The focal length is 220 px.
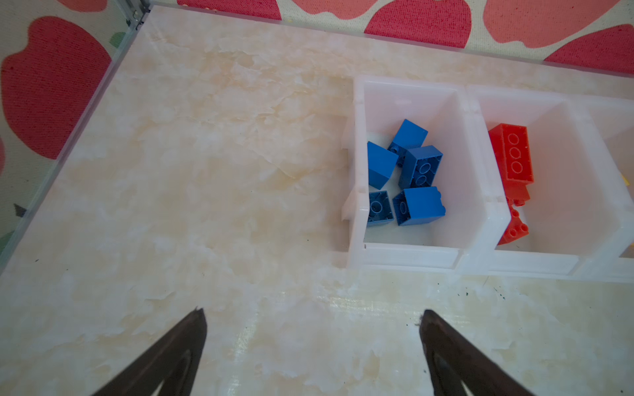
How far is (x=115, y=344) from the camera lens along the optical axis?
0.20 m

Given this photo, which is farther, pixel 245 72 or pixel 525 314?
pixel 245 72

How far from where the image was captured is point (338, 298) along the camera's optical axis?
0.757ft

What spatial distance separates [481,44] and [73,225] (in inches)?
25.75

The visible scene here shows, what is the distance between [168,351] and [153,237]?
210 millimetres

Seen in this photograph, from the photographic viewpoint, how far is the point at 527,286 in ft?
0.81

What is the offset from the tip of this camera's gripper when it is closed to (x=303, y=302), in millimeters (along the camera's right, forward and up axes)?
(-9, 134, -54)

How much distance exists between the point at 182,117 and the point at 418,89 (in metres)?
0.29

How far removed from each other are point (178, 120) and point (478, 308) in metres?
0.41

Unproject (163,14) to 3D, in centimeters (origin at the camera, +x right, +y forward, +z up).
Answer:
(-24.4, 36.2, 27.4)

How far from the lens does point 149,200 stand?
0.25 m

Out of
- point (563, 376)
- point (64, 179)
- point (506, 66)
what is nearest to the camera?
point (563, 376)

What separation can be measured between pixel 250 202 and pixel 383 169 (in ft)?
0.52

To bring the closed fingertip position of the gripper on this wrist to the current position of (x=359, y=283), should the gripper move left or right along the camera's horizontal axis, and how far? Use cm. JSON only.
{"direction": "right", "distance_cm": 5.1}

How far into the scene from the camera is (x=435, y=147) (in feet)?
0.86

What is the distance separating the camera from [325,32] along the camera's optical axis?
1.217 ft

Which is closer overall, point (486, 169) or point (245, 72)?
point (486, 169)

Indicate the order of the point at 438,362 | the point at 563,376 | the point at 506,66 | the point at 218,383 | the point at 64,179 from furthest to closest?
the point at 506,66
the point at 64,179
the point at 563,376
the point at 218,383
the point at 438,362

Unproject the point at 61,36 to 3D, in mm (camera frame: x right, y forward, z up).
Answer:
(-343, 302, 200)

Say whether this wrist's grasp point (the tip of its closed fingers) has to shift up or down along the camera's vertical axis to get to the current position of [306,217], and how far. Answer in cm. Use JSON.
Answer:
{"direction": "up", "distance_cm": 2.5}

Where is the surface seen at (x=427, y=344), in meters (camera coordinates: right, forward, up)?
(0.046, 0.089, -0.057)

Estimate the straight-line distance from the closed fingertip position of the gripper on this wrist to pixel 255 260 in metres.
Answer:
0.16

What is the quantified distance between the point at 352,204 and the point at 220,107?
22.8 cm

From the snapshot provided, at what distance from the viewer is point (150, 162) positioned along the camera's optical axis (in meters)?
0.27

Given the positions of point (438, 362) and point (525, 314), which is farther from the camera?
point (525, 314)

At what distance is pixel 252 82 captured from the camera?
0.32 meters

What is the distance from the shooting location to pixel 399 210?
0.856 feet
